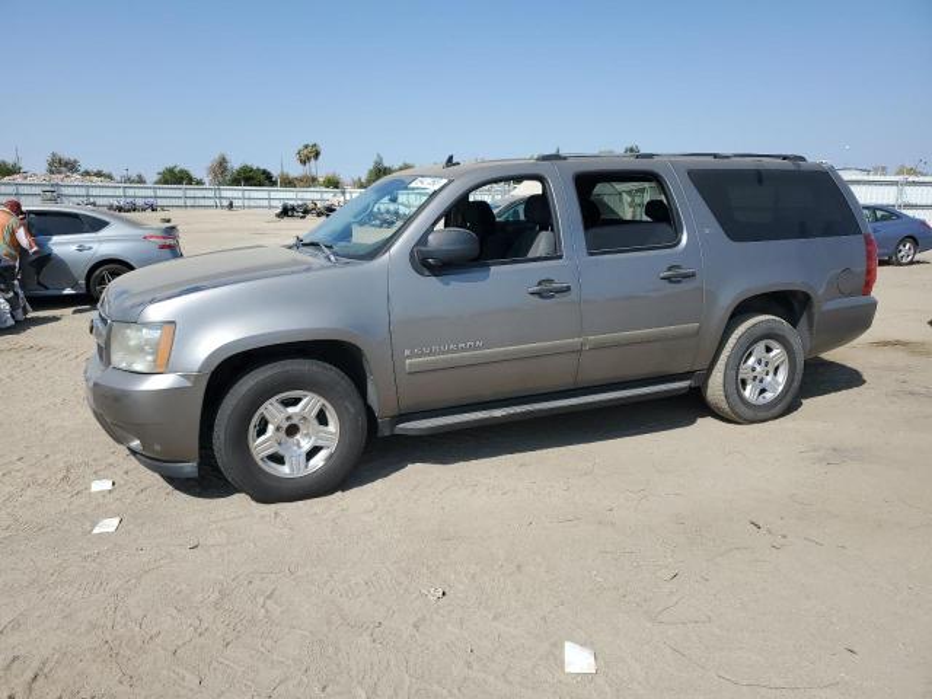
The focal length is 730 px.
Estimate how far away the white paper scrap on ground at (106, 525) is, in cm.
385.2
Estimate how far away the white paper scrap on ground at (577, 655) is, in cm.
277.9
